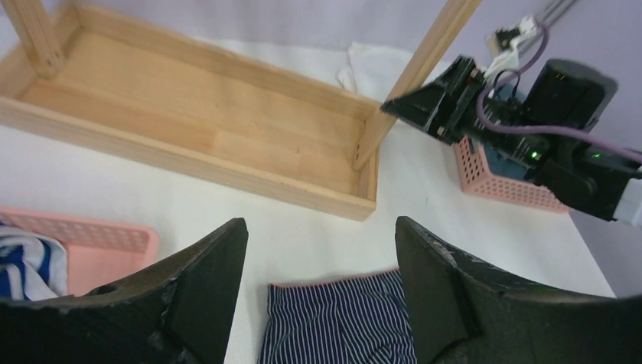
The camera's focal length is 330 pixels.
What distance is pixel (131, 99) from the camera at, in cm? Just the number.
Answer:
54.0
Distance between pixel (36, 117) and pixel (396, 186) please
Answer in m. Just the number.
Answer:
0.559
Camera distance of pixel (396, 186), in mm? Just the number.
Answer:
620
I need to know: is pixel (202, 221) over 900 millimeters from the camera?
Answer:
Nope.
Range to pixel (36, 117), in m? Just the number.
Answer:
0.442
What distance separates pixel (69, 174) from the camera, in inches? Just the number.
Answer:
18.2
